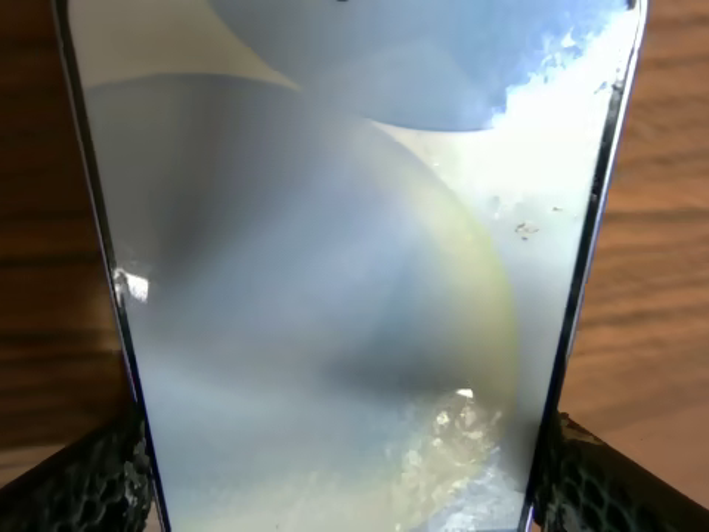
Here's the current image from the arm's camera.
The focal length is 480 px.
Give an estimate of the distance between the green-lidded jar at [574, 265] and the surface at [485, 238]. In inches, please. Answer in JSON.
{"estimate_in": null}
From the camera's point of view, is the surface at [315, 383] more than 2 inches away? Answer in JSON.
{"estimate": true}
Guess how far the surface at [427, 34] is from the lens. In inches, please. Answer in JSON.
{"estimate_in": 2.5}
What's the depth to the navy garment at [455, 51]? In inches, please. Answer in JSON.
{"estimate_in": null}
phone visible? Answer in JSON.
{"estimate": true}
